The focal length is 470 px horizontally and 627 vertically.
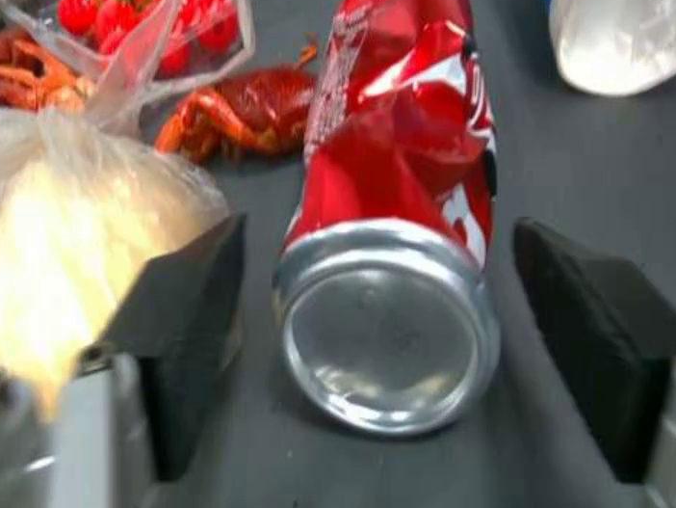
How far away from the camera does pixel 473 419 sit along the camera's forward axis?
13.3 cm

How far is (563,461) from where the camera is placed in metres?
0.122

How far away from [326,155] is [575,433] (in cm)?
8.7

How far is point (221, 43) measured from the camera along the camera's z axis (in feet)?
0.881

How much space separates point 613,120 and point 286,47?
18.5 centimetres

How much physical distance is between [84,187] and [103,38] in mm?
164

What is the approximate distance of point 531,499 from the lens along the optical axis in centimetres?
11.9

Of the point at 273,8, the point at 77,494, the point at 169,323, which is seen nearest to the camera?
the point at 77,494

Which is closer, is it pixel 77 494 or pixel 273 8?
pixel 77 494

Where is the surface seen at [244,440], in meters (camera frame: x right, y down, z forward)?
(-0.029, 0.043, 0.146)

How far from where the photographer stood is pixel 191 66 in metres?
0.260

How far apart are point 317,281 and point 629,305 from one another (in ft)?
0.224

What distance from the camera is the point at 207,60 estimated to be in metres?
0.266

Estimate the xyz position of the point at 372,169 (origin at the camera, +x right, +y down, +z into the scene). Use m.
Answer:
(0.009, -0.016, 0.118)

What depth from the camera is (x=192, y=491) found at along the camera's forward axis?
14.0 cm

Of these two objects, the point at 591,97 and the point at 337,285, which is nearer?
the point at 337,285

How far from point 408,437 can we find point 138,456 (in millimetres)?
76

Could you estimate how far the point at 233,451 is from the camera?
14.4cm

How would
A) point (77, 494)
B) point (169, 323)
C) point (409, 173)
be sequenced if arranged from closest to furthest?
point (77, 494) → point (169, 323) → point (409, 173)

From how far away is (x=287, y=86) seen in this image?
19.3cm

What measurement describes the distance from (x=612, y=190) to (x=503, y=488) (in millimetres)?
93

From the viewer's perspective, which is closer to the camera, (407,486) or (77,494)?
(77,494)

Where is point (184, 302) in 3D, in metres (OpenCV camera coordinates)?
(-0.033, 0.008, 0.101)
